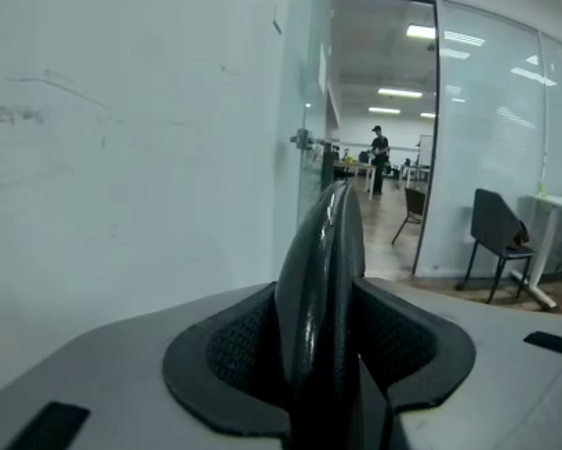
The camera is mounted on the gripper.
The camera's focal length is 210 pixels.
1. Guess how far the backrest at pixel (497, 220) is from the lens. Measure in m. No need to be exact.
0.97
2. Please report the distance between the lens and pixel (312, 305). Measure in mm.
93
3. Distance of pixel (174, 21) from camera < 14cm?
No.
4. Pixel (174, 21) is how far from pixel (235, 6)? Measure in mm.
223
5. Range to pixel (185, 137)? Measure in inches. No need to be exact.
14
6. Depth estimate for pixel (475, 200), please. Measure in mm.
1168
